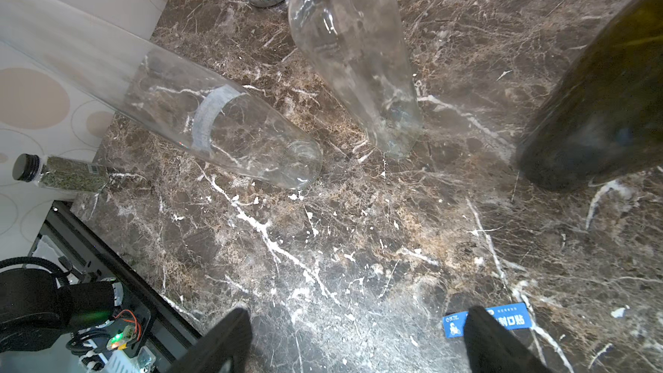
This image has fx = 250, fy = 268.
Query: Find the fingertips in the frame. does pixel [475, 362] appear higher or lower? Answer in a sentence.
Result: In the frame, pixel [475, 362] appears lower than the fingertips.
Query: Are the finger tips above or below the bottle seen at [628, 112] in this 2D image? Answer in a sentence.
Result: The finger tips appear below the bottle seen at [628, 112] in the 2D image.
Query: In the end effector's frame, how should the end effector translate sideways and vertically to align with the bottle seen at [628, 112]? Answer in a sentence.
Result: It's 0.133 m right and 0.059 m up.
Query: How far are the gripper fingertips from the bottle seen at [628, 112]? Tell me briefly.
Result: roughly 0.158 m
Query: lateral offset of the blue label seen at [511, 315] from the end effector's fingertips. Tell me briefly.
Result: Close to 0.147 m right.
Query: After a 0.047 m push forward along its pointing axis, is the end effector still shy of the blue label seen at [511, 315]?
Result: yes
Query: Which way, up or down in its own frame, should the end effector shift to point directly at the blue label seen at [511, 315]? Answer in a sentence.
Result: You'd move down.
